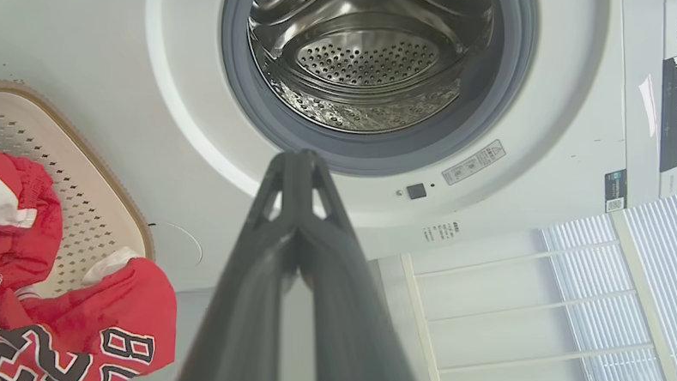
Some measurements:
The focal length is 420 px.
Identify whichever of the drum located at (371,35) and the spot at pixel (69,154) lies farther from the camera. Answer in a sentence.
Of the drum located at (371,35) and the spot at pixel (69,154), the more distant from the viewpoint is the drum located at (371,35).
Give me the range from the camera to the spot at pixel (215,196). I need it in cm. Answer in a sentence.
Seen from the camera, the spot at pixel (215,196) lies at a depth of 58.9 cm.
Can you tell how far the spot at pixel (622,377) is from the camera in cm? Answer in a sentence.
The camera is separated from the spot at pixel (622,377) by 174.8 cm.
ok so the spot at pixel (425,316) and the spot at pixel (154,204), which one is further away from the camera in this shot
Answer in a sentence.
Checking the spot at pixel (425,316) against the spot at pixel (154,204), the farther from the camera turns out to be the spot at pixel (425,316).
